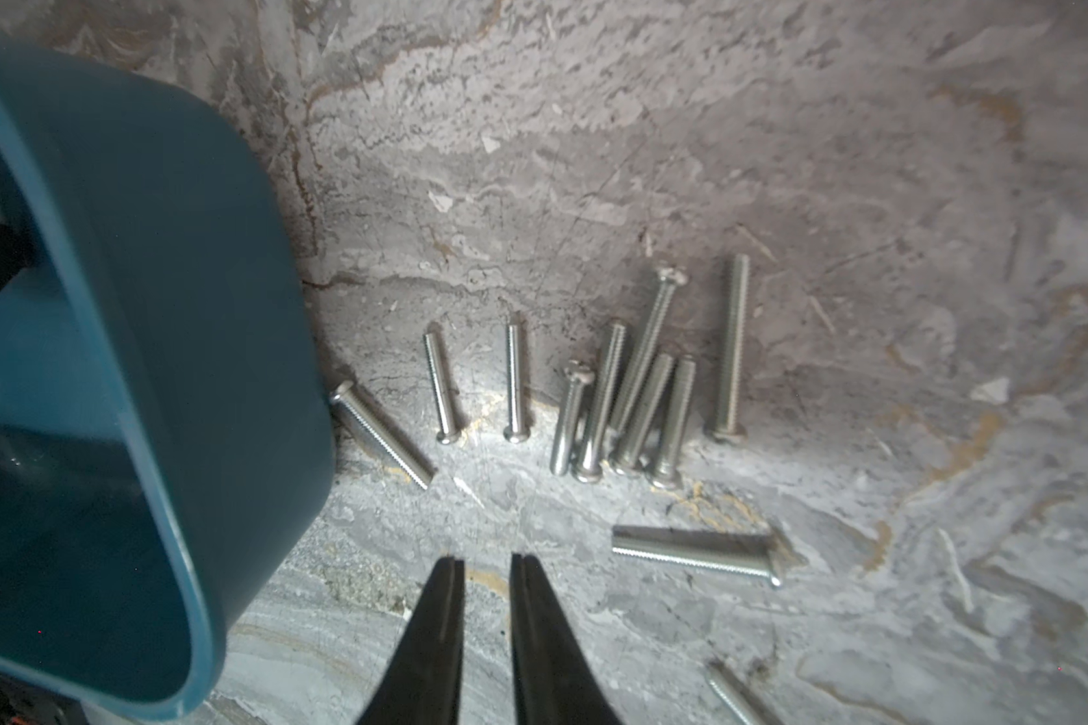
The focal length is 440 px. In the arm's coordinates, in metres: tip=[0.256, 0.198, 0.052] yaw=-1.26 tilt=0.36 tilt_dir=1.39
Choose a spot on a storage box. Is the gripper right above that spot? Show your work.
Storage box: pixel (164, 284)
Going straight down, the gripper lands at: (539, 466)
Gap right in the picture ≈ -0.071 m
Gap up in the picture ≈ 0.057 m
Picture right, in the arm's axes = (cos(yaw), sin(yaw)) = (cos(-1.26), sin(-1.26)) = (0.306, -0.952)
Picture up, in the arm's axes = (-sin(yaw), cos(yaw)) = (0.952, 0.306)
Move = gap right * picture right + gap up * picture up = -0.071 * (0.306, -0.952) + 0.057 * (0.952, 0.306) = (0.033, 0.085) m
Target = tip + move = (0.256, 0.198) + (0.033, 0.085) = (0.289, 0.283) m
Distance to move = sqrt(0.033^2 + 0.085^2) = 0.091 m
Lined up (within 0.02 m)? 0.091 >= 0.02, so no
